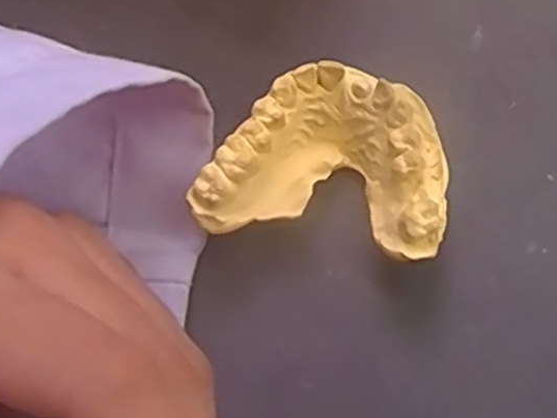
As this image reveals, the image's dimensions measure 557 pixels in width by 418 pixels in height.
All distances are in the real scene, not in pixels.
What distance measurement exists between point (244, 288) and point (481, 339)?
0.07m

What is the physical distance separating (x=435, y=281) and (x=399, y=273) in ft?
0.04

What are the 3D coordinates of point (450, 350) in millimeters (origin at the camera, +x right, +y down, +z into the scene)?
(51, 42, 213)

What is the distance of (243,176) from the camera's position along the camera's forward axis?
208 millimetres

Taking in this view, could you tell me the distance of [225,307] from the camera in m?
0.23

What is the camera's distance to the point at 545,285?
0.21m

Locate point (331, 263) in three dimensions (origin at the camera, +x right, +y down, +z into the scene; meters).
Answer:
(0.017, 0.016, 0.222)

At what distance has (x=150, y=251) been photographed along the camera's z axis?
0.23 metres

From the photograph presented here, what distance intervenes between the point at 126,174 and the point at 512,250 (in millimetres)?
120

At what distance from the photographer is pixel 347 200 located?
0.22 meters

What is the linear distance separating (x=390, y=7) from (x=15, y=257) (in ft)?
0.45

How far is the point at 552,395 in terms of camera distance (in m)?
0.20

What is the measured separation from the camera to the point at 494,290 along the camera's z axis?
21.2cm

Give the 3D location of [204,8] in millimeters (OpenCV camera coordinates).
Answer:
(-24, -67, 244)

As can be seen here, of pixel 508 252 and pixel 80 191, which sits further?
pixel 80 191

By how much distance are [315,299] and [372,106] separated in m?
0.06

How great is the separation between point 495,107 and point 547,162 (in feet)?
0.08

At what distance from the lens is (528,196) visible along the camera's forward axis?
0.21 m

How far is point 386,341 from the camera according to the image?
8.55 inches
